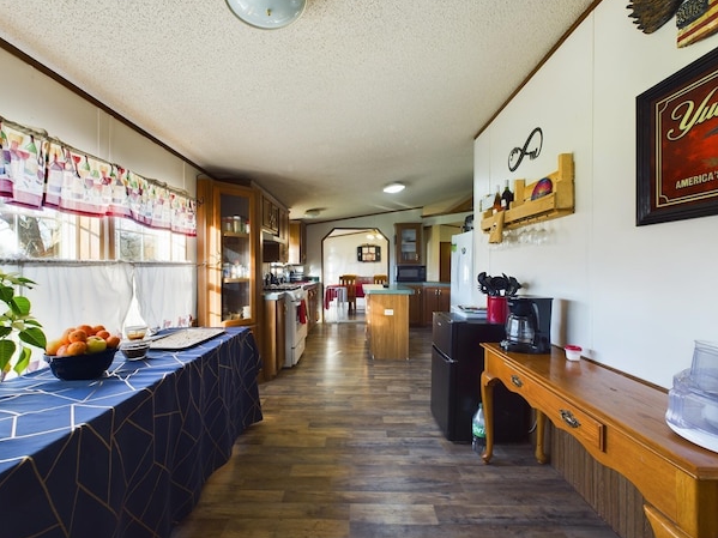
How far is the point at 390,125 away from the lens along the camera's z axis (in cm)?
251

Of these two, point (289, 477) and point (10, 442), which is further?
point (289, 477)

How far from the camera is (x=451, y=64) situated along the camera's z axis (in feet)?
5.76

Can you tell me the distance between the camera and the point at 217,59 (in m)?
1.56

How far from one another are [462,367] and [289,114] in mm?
2186

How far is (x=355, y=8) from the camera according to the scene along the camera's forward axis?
132cm

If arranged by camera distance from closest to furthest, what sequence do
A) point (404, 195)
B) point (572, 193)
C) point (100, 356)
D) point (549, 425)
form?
point (100, 356), point (572, 193), point (549, 425), point (404, 195)

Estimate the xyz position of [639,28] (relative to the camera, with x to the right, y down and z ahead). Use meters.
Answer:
(1.10, -0.94, 1.18)

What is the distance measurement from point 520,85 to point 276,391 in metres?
3.28

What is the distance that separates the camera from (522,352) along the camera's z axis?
1.63m

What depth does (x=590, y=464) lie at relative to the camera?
158 centimetres

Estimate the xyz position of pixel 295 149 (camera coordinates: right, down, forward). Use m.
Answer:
(-0.60, -1.13, 2.81)

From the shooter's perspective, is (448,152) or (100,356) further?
(448,152)

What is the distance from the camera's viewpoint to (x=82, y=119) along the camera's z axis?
5.64 ft

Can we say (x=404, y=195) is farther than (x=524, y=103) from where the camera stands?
Yes

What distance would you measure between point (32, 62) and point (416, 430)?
3097 mm

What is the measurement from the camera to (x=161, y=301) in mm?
2378

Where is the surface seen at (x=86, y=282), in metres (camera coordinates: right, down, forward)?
(-1.57, 0.07, 1.72)

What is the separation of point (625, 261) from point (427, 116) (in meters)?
1.74

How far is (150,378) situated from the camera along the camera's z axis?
1.25 metres

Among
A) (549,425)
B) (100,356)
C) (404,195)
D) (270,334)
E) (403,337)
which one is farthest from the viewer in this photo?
(404,195)

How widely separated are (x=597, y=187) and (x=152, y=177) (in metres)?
2.94

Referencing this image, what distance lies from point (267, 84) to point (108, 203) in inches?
48.2
